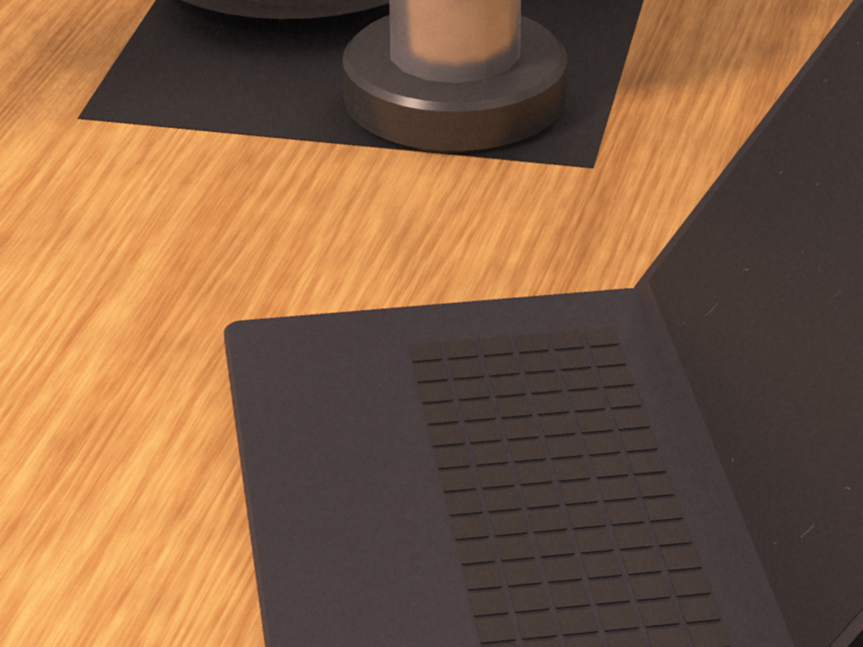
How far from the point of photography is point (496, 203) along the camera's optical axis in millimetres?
1485

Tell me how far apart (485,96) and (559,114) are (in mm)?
64

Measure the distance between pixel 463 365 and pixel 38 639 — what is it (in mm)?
284

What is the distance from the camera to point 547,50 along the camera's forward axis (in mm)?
1571

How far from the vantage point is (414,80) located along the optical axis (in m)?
1.538

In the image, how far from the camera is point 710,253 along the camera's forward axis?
1328mm

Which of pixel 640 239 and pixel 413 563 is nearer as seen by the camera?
pixel 413 563

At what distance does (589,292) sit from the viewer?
4.533 feet

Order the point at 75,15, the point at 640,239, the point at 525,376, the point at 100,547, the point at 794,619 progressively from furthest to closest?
the point at 75,15
the point at 640,239
the point at 525,376
the point at 100,547
the point at 794,619

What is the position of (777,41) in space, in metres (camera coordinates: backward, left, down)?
(-1.656, -0.228, -0.186)

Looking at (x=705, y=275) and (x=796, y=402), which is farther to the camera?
(x=705, y=275)

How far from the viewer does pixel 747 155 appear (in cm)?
133.7

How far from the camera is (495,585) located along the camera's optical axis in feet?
3.842

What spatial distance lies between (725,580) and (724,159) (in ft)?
1.370

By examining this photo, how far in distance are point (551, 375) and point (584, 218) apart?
18.2 centimetres

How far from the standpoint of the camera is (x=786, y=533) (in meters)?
1.163

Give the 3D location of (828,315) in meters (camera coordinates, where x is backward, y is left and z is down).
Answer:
(-1.207, -0.191, -0.004)
